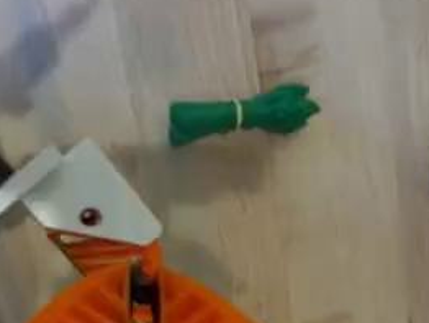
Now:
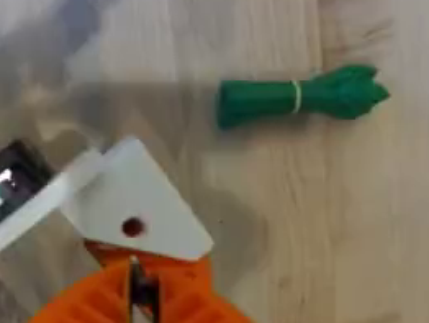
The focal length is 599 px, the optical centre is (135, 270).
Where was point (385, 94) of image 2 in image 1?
[316, 108]
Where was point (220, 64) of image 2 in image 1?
[168, 90]
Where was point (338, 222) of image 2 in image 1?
[285, 228]
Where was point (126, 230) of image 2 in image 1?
[84, 219]
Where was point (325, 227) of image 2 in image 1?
[274, 233]
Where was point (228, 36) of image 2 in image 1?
[174, 65]
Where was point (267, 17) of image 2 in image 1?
[208, 46]
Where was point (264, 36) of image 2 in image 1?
[206, 63]
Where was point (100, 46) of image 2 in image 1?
[59, 77]
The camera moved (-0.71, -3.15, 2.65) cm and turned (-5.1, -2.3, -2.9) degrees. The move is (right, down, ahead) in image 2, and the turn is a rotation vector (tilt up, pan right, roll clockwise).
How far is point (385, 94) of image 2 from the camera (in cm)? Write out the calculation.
Match in image 1: (316, 108)
Lens distortion: small
Without the rotation = (316, 108) rotated by (5.1, 2.3, 2.9) degrees = (358, 57)
Shift in y = 57 − 94 = -37 px
Pixels from centre = 57 − 270 = -213 px
Depth = (focal length × move down − pixels from centre × move ahead) / shift = (599 × (-3.15) − (-213) × 2.65) / (-37) = (-1886.85 − (-564.45)) / (-37) = -1322.4 / (-37) = 35.7 cm
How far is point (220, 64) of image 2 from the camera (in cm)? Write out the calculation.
Match in image 1: (168, 90)
Lens distortion: small
Without the rotation = (168, 90) rotated by (5.1, 2.3, 2.9) degrees = (204, 32)
Shift in y = 32 − 64 = -32 px
Pixels from centre = 32 − 270 = -238 px
Depth = (focal length × move down − pixels from centre × move ahead) / shift = (599 × (-3.15) − (-238) × 2.65) / (-32) = (-1886.85 − (-630.7)) / (-32) = -1256.15 / (-32) = 39.3 cm
